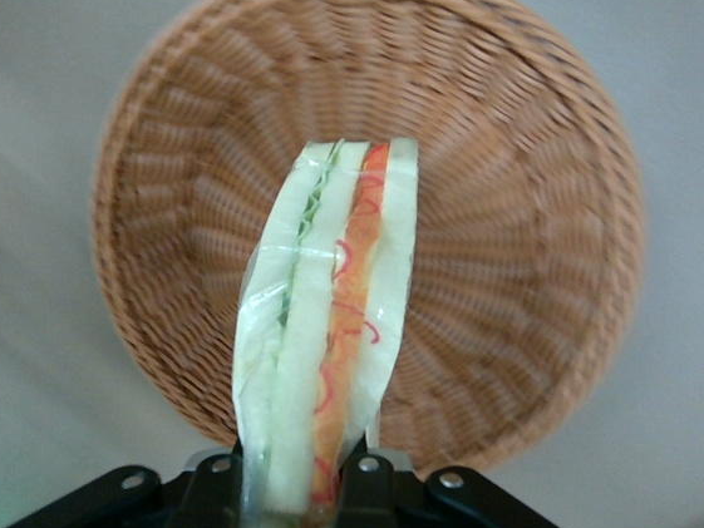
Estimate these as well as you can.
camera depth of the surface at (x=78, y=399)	39.3 cm
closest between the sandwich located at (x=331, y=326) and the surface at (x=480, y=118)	the sandwich located at (x=331, y=326)
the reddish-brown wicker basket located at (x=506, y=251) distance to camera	28.5 cm
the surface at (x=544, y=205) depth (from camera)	26.9 cm
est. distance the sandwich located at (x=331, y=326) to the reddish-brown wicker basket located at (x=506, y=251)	17.9 cm
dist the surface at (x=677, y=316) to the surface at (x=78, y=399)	43.8 cm
